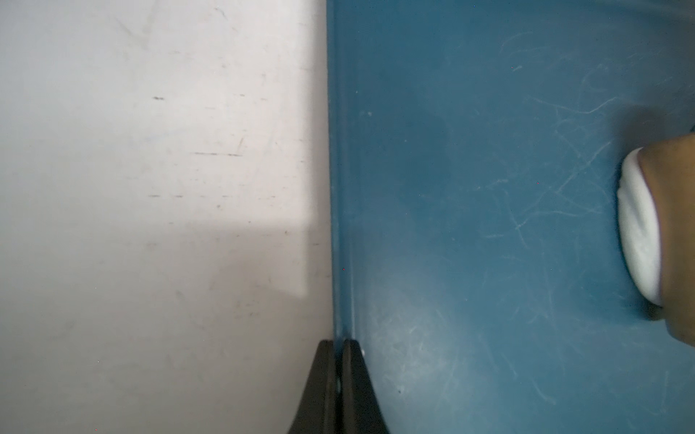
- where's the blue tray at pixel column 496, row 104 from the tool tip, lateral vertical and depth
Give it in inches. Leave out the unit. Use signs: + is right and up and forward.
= [2.8, 3.1, 2.3]
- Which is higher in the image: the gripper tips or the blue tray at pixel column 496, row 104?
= the blue tray at pixel column 496, row 104
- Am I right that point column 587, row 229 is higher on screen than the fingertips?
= yes
